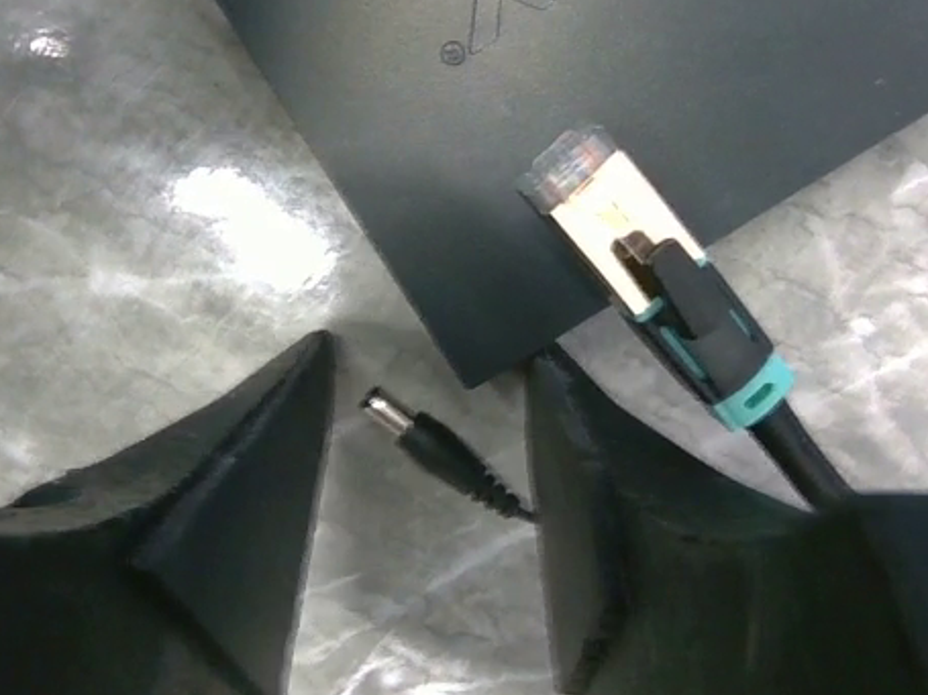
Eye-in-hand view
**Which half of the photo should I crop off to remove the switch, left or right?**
right

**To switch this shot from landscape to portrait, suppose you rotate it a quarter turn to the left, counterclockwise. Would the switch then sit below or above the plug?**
above

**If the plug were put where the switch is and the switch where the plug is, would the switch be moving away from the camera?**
yes

